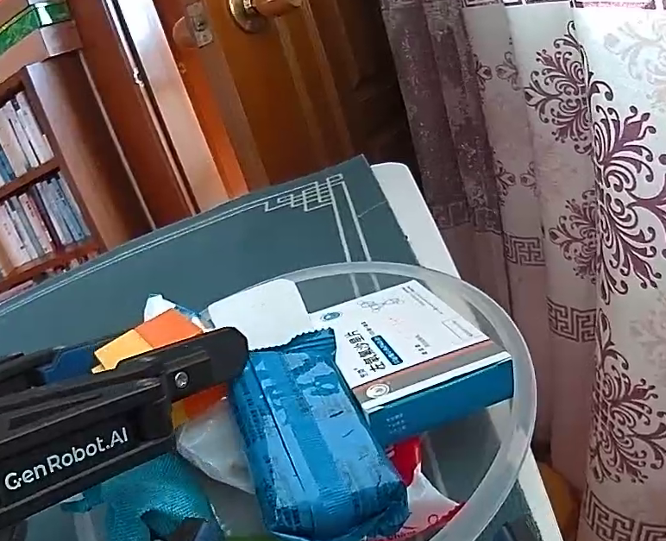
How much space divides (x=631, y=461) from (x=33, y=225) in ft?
5.11

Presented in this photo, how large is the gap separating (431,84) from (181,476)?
0.77 metres

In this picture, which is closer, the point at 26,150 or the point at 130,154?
the point at 26,150

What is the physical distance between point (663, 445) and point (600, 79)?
226mm

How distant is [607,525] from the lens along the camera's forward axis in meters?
0.35

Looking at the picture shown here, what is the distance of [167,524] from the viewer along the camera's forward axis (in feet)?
0.51

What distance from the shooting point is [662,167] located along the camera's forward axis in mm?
210

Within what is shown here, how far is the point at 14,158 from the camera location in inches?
50.82

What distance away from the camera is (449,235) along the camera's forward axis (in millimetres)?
939

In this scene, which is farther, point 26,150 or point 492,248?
point 26,150

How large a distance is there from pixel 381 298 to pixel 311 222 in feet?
0.72

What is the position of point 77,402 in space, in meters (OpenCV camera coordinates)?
(-0.063, 0.029, 0.116)

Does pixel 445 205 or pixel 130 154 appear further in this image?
pixel 130 154

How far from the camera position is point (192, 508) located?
16.5 centimetres

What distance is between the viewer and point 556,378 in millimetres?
645

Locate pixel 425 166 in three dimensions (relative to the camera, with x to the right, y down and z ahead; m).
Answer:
(0.157, -0.183, 0.900)

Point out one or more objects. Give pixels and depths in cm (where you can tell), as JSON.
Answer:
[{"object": "clear round bowl", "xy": [511, 443]}, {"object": "blue packet", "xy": [317, 451], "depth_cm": 17.3}]

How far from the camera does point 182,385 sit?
15.9cm
